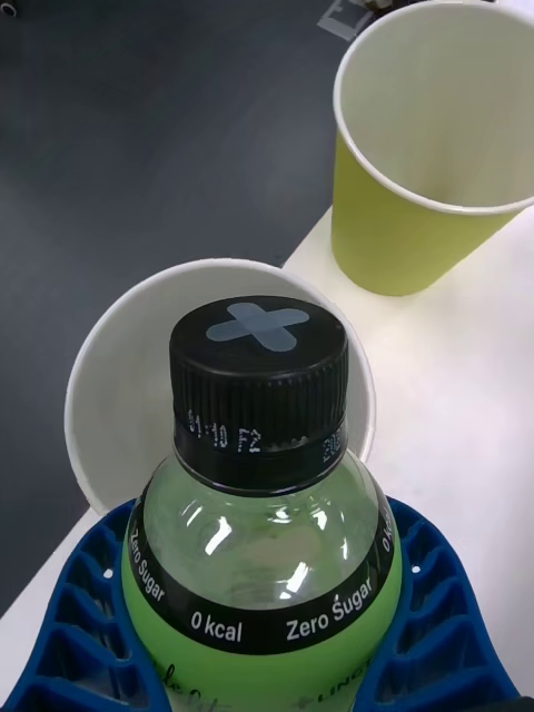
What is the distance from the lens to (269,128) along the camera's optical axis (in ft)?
5.047

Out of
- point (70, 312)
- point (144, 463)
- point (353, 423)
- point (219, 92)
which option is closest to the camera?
point (353, 423)

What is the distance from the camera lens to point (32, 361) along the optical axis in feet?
4.362

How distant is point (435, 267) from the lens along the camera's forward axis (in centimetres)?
45.7

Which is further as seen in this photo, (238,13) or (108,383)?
(238,13)

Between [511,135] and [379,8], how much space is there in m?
1.689

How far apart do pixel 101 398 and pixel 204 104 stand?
1553 millimetres

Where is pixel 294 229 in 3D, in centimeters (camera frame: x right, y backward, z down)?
(9.5, -144.5, -42.5)

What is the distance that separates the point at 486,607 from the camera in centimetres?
46.2

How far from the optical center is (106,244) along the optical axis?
142.4 centimetres

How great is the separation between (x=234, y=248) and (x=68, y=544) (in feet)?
3.631

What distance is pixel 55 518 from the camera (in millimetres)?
1220

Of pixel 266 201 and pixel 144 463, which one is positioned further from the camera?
pixel 266 201

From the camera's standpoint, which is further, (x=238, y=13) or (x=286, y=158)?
(x=238, y=13)

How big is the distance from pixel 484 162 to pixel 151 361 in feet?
1.336

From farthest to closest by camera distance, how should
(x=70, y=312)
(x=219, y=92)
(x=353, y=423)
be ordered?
(x=219, y=92) > (x=70, y=312) > (x=353, y=423)

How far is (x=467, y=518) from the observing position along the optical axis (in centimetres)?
48.5

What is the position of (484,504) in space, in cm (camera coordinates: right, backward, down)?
(24.6, -48.8, 16.4)

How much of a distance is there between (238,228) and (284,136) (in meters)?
0.395

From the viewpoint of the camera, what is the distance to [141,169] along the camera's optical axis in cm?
149.1

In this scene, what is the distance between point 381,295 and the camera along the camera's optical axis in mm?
553

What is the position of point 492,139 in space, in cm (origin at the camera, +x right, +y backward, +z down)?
(23.5, -44.8, -22.6)

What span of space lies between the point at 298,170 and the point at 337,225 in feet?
3.701
